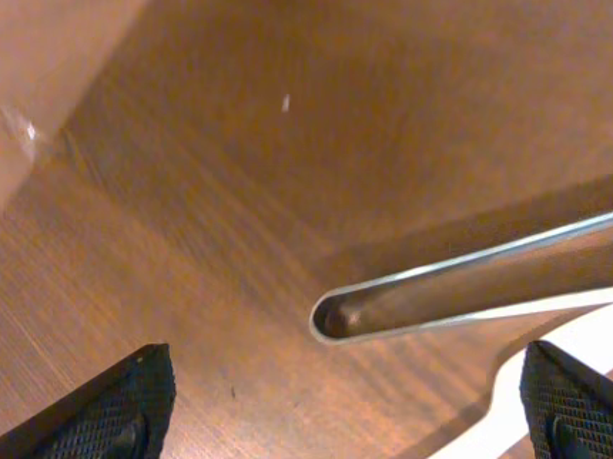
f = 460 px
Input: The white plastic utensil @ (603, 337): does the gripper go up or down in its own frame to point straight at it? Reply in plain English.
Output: Move down.
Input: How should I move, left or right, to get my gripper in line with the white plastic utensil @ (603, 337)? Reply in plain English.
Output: My answer: right.
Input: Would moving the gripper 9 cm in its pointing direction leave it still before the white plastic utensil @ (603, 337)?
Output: no
